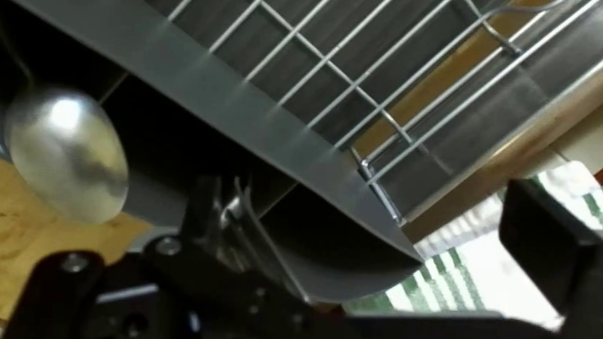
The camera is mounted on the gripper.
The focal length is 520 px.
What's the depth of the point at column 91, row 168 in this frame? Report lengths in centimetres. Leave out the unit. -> 17.1
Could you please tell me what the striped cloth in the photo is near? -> The green and white striped cloth is next to a corner of the metal wire grid.
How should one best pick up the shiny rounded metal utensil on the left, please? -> Grip it gently but firmly by its handle, since its smooth metal surface could slip.
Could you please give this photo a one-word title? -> Kitchen
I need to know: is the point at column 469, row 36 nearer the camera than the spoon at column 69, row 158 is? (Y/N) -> N
